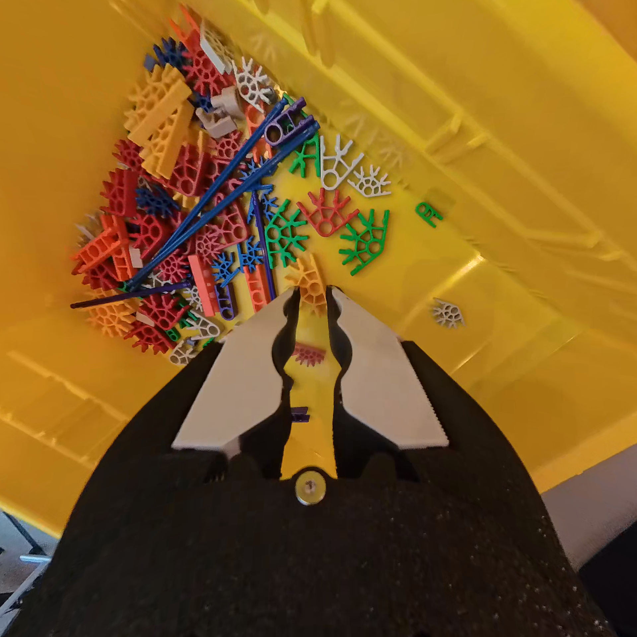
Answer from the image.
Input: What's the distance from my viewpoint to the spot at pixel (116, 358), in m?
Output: Maybe 0.177 m.
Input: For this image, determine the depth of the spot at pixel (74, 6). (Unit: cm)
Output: 9.6 cm or so.
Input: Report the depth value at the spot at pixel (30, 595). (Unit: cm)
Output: That's 4.2 cm.
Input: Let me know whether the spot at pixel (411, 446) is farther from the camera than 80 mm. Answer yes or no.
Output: no
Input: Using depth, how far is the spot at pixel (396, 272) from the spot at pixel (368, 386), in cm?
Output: I get 8.9 cm.
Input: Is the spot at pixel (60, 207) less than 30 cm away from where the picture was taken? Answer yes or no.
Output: yes
